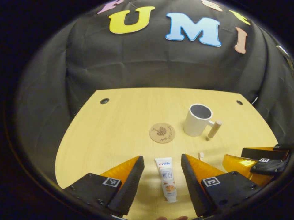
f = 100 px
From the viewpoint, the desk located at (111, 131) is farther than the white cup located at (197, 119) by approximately 9.9 cm.
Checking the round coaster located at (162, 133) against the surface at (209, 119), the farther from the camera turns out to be the round coaster located at (162, 133).
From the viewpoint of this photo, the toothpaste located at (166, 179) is 19.4 cm away.
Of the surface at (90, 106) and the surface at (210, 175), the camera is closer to the surface at (210, 175).
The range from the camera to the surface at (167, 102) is 49.1 cm.
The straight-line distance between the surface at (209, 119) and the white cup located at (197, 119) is 3.8 cm.
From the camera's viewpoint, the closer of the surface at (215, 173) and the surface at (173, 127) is the surface at (215, 173).
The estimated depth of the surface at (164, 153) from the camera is 27.7 cm.
